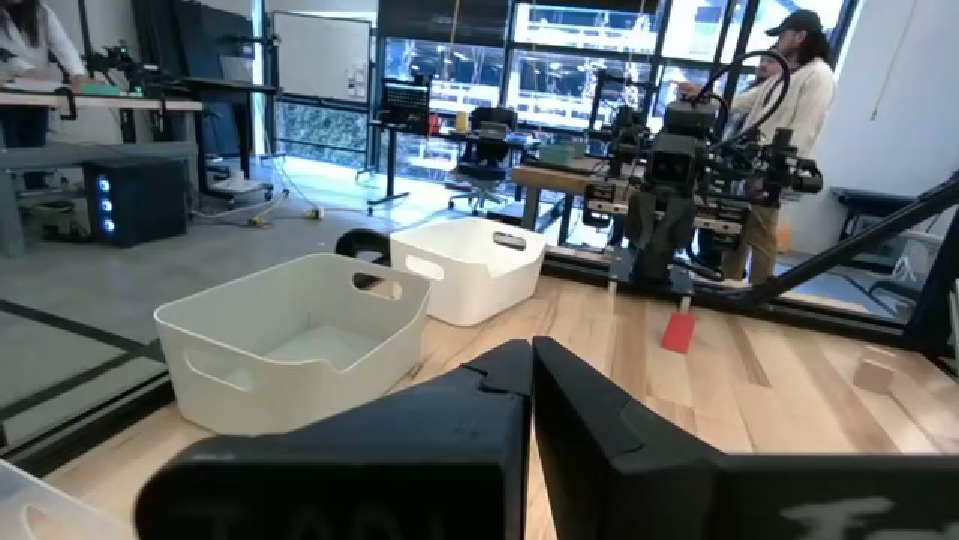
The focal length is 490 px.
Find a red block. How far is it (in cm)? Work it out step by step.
Pixel: (678, 338)
Edge pixels: (674, 350), (683, 313)
Size in the image = √((683 - 674)² + (350 - 313)²) = 38 px
Physical size ≈ 4.5 cm
Depth = focal length × physical size / size in the image = 490 × 4.5 / 38 = 58.0 cm
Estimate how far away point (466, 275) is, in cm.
53.5
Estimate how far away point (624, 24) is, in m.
4.042
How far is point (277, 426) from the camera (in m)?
0.318
